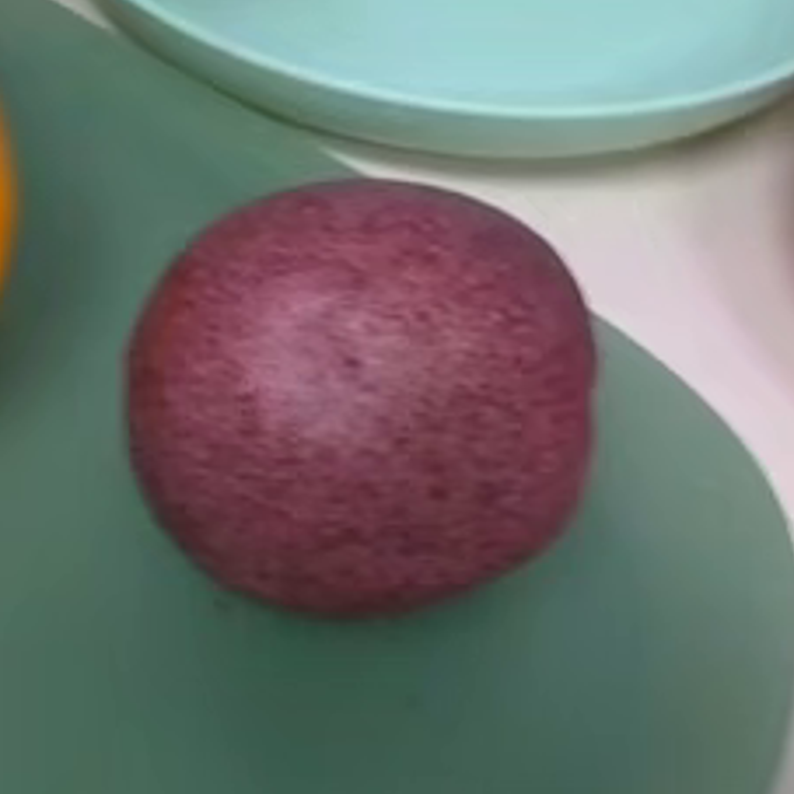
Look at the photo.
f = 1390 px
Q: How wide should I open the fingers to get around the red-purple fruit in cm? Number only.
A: 6.0
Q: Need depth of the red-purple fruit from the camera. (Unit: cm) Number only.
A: 16.7
